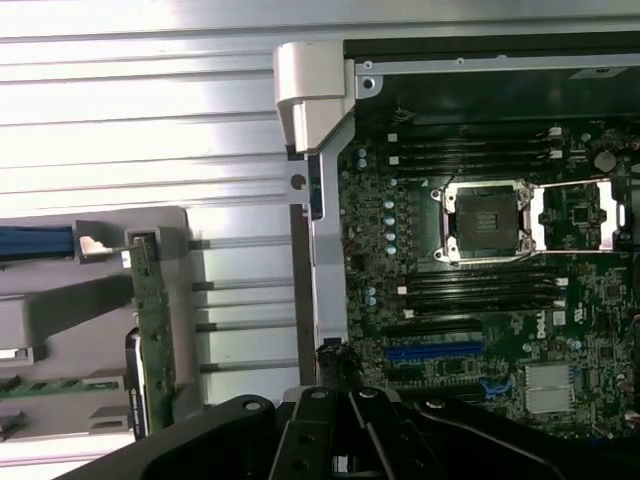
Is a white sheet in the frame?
No
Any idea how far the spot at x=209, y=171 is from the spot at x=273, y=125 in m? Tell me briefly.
roughly 0.075 m
